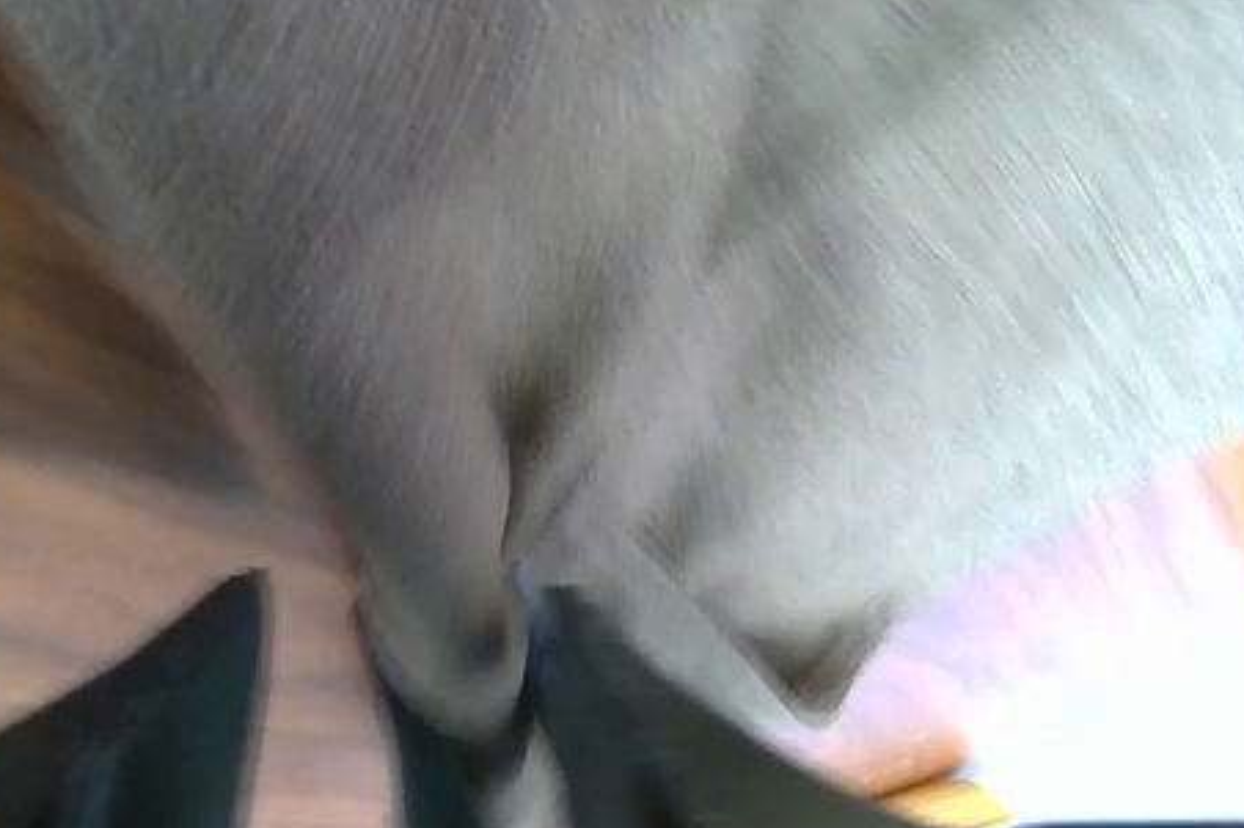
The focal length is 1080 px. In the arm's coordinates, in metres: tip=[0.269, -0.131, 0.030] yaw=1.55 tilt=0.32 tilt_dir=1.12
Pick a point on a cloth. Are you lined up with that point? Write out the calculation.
Cloth: at (725, 182)
Going straight down, the gripper lands at: (367, 478)
Offset right in the image ≈ 0.046 m
Offset up in the image ≈ 0.048 m
Image right, in the arm's axes = (cos(yaw), sin(yaw)) = (cos(1.55), sin(1.55)) = (0.021, 1.000)
Image up, in the arm's axes = (-sin(yaw), cos(yaw)) = (-1.000, 0.021)
Move = offset right × image right + offset up × image up = 0.046 × (0.021, 1.000) + 0.048 × (-1.000, 0.021) = (-0.047, 0.047) m
New position = tip + move = (0.269, -0.131) + (-0.047, 0.047) = (0.222, -0.084) m
Distance to move = √((-0.047)² + 0.047²) = 0.066 m
Lined up (within 0.02 m)? 0.066 ≥ 0.02, so no
